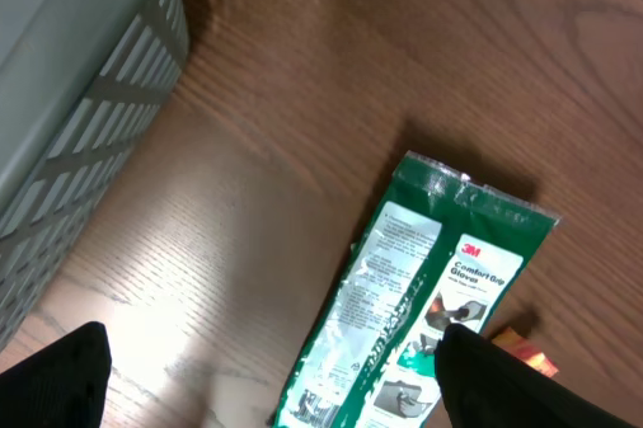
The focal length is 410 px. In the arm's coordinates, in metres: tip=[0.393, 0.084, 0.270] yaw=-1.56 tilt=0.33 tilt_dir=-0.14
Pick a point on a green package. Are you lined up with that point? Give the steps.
Green package: at (454, 235)
Where the gripper would land: (254, 196)
Error right in the image ≈ 0.166 m
Error up in the image ≈ -0.028 m
Image right, in the arm's axes = (cos(yaw), sin(yaw)) = (cos(-1.56), sin(-1.56)) = (0.011, -1.000)
Image up, in the arm's axes = (-sin(yaw), cos(yaw)) = (1.000, 0.011)
Move = error right * image right + error up * image up = 0.166 * (0.011, -1.000) + (-0.028) * (1.000, 0.011) = (-0.026, -0.166) m
Target = tip + move = (0.393, 0.084) + (-0.026, -0.166) = (0.367, -0.082) m
Distance to move = sqrt((-0.026)^2 + (-0.166)^2) = 0.168 m
Lined up (within 0.02 m)? 0.168 >= 0.02, so no
